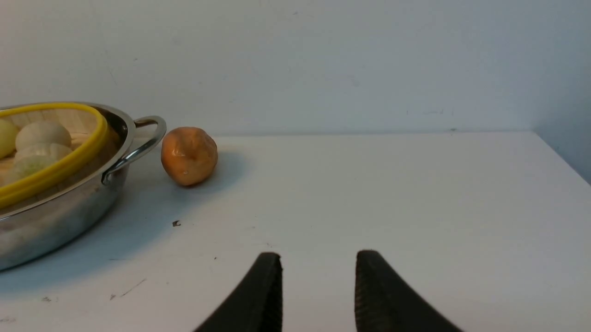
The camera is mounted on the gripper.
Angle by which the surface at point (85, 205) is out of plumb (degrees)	22 deg
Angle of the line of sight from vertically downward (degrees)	60 deg
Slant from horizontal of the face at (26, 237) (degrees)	70 deg
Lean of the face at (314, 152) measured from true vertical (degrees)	90 deg
